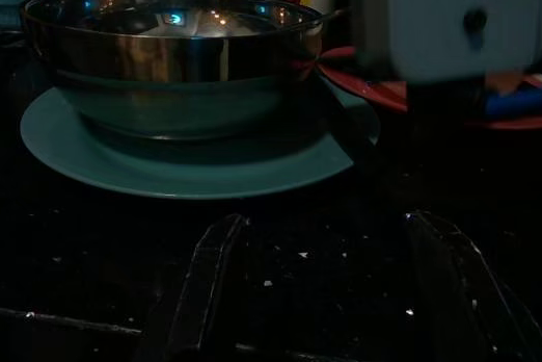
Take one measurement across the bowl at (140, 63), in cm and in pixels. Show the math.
Actual span ≈ 13.9 cm
Endpoints: (40, 61), (310, 68)
Apparent span = sqrt((310 - 40)^2 + (68 - 61)^2) = 270 px
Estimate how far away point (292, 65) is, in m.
0.22
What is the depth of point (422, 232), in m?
0.10
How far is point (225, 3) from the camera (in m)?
0.31
